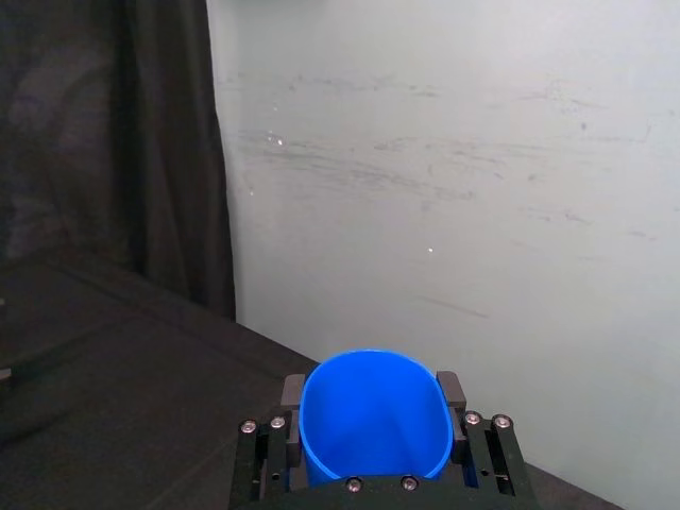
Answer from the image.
Which is nearer to us in this shot, the spot at <437, 27> or the spot at <236, 143>? the spot at <437, 27>
What depth does the camera see the spot at <116, 349> at in cm? No need to be exact. Spell it out. forty-eight centimetres
Find the depth of the spot at <54, 103>. Give it in cm. No need to be exact. Spell it out. sixty-nine centimetres
What's the 3D distance the blue cup near <371, 420> to the spot at <414, 352> in cm? No need to be exact. Spell it out. fifty-eight centimetres
Taking the blue cup near <371, 420> as the reference, how far behind it is the spot at <414, 352> in depth in cm? No need to be exact. Spell it out. fifty-six centimetres
how far between the spot at <54, 103> and the spot at <116, 349>
Give it in cm. No need to be exact. Spell it out. forty-seven centimetres
Find the real distance, not the image one, between the spot at <274, 207> and the spot at <236, 143>. Give it in cm. No need to be exact. Spell it out. fifteen centimetres
How far into the scene is the spot at <343, 338>, counting from the camera in cm? No need to be exact. Spell it out. eighty-four centimetres
